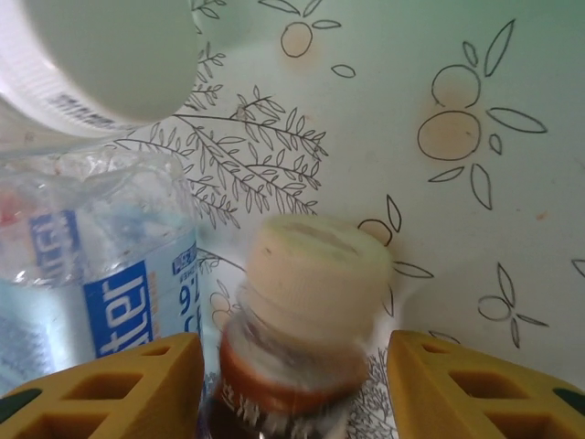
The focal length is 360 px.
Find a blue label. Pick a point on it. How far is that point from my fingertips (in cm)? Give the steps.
Where the fingertips would meet: at (295, 350), depth ≈ 9.4 cm
Blue label: at (116, 299), depth ≈ 8.5 cm
Ahead = object depth - fingertip depth = 8.5 - 9.4 = -0.9 cm
Right of the fingertips ≈ -4.3 cm
Down from the fingertips ≈ -1.5 cm
Straight-line distance = √(ahead² + right² + down²) = √((-0.9)² + (-4.3)² + (-1.5)²) = 4.6 cm
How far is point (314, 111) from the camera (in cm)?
9.0
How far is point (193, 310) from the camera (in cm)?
11.3
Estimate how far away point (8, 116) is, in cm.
7.0
